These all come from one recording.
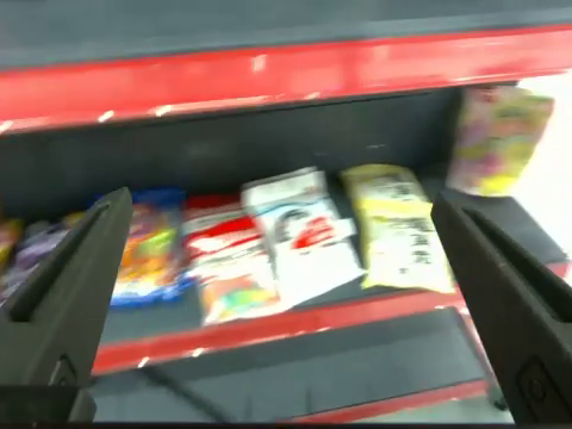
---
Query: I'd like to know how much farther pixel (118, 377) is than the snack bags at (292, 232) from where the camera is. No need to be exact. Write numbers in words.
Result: Two hundred thirty-two millimetres.
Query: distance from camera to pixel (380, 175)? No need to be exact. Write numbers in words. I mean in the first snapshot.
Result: Eight hundred ten millimetres.
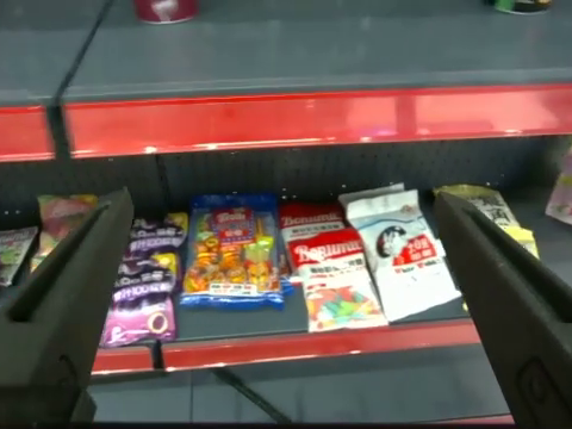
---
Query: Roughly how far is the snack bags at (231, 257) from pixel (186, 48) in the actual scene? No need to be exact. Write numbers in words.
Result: Three hundred eighty millimetres.
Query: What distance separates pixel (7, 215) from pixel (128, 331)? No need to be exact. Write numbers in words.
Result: Three hundred eighty-five millimetres.
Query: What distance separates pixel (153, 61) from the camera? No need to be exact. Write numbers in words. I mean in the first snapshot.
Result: Two hundred seventy-nine millimetres.
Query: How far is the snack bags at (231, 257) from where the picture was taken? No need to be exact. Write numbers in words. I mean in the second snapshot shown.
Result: Six hundred fifty-six millimetres.
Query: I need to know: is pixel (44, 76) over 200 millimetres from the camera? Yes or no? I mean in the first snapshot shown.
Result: Yes.
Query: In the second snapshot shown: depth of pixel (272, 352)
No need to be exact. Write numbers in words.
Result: Six hundred eleven millimetres.
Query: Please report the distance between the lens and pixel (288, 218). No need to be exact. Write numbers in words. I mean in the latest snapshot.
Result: Seven hundred sixty millimetres.
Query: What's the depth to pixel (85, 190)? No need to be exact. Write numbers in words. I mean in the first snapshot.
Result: Seven hundred one millimetres.
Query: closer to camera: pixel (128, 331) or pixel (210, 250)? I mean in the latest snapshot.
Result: Pixel (128, 331).
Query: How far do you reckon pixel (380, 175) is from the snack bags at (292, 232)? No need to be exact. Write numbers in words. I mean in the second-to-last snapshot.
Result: Two hundred sixty-one millimetres.
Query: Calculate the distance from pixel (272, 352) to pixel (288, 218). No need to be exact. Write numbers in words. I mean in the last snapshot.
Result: Two hundred fifty-eight millimetres.
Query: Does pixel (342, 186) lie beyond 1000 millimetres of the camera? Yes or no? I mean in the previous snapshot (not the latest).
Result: No.
